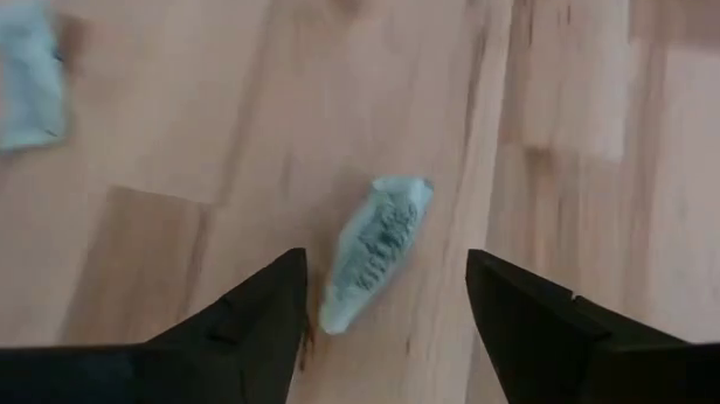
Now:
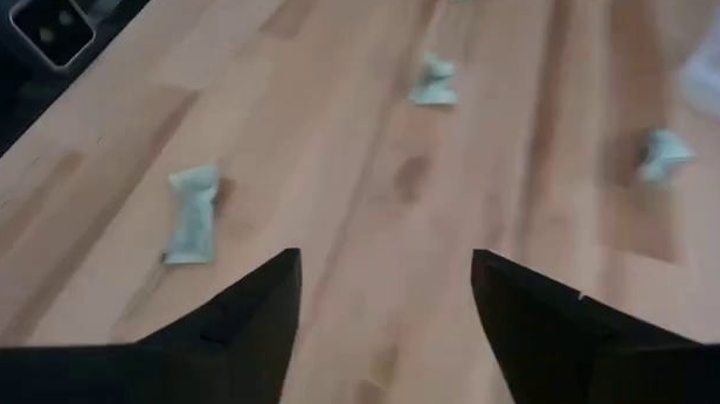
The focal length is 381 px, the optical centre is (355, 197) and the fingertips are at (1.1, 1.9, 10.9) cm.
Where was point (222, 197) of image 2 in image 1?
[71, 45]
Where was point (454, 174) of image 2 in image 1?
out of view
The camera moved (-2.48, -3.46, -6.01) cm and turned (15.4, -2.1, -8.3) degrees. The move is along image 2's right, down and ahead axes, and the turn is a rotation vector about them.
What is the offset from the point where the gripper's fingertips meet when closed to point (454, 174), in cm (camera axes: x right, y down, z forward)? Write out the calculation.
Same point in image 1: out of view, so can't triangulate
Estimated depth ≈ 23.9 cm
Right of the camera = (x - centre x) · depth / focal length = (454 - 355) · 23.9 / 381 = 6.2 cm
Down from the camera = (y - centre y) · depth / focal length = (174 - 197) · 23.9 / 381 = -1.4 cm
Offset = (right, down, depth) - fingertips = (6.2, -1.4, 23.9) - (1.1, 1.9, 10.9) = (5.1, -3.3, 13.0) cm
Is that point where the fingertips would close? no
